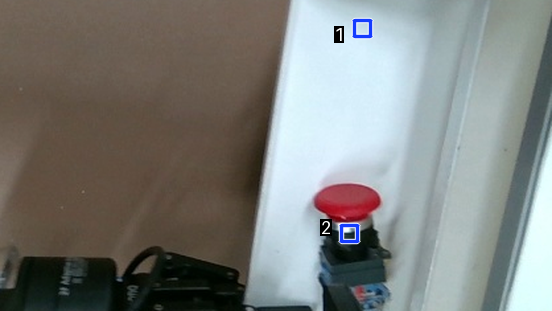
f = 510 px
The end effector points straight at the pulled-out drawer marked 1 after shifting 3.8 in to the right and 3.5 in up.
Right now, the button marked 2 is 6.4 in from the gripper tips.
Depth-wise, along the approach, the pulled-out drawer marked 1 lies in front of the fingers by 5.0 in.
